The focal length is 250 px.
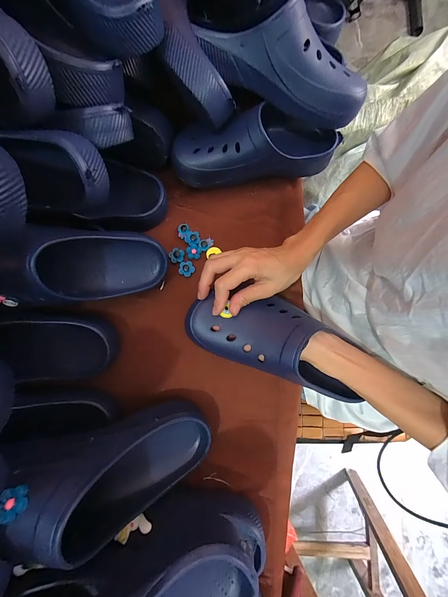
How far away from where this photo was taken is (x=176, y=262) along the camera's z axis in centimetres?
40.1

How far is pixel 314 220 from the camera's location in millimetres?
344

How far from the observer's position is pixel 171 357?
0.38m

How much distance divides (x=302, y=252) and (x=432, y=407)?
0.24m

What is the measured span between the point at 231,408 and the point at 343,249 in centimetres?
34.7

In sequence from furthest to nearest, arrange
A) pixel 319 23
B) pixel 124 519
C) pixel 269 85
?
pixel 319 23
pixel 269 85
pixel 124 519

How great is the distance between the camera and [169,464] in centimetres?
31.6

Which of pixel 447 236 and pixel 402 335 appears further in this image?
pixel 402 335

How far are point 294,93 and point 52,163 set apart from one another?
0.33m

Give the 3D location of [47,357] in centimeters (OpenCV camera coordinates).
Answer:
(-24.1, 8.1, 33.7)

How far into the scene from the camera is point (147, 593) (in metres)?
0.18

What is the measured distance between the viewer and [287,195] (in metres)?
0.43

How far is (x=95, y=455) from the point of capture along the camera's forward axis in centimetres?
24.6

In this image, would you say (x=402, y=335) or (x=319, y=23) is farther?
(x=319, y=23)

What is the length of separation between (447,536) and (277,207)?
1403 mm

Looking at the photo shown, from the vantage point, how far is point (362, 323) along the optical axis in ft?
1.22

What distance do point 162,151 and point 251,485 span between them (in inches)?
20.28

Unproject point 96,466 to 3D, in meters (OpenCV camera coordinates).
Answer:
(-0.121, 0.159, 0.234)

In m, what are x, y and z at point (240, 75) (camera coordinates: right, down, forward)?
(0.023, -0.304, 0.337)

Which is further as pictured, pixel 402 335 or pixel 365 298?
pixel 365 298

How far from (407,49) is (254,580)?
1.16 m

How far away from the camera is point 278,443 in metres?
0.36

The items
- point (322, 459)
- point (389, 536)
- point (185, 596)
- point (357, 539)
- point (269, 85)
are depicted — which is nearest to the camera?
point (185, 596)
